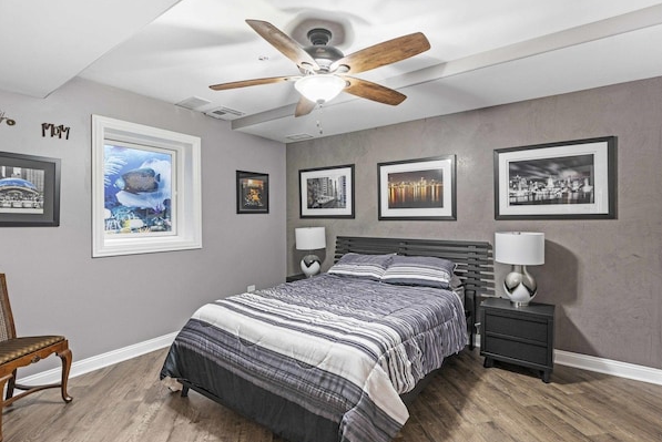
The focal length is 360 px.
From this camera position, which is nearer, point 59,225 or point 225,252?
point 59,225

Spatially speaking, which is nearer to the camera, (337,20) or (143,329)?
(337,20)

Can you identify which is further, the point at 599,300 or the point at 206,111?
the point at 206,111

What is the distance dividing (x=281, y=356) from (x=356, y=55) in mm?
1825

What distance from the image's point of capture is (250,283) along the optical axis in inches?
188

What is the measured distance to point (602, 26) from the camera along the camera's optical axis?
89.0 inches

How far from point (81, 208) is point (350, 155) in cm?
300

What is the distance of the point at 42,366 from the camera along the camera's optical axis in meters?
2.94

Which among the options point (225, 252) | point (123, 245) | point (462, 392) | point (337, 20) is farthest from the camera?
point (225, 252)

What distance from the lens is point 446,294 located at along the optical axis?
3175 millimetres

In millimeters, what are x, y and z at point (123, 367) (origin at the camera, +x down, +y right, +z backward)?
(1339, -1896, -3278)

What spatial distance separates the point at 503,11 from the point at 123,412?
3620 millimetres

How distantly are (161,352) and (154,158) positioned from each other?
2073 mm

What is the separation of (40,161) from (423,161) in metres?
3.61

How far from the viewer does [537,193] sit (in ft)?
11.3

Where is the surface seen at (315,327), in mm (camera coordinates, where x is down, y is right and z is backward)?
(661, -96, -2221)

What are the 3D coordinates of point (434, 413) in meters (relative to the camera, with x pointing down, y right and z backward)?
(1.34, 0.71, -2.47)

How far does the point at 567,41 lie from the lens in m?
2.38

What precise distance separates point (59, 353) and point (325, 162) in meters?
3.51

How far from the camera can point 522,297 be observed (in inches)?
124

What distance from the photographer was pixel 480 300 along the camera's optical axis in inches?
145

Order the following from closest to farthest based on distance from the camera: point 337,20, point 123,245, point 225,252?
point 337,20
point 123,245
point 225,252

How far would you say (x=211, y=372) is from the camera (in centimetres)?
242
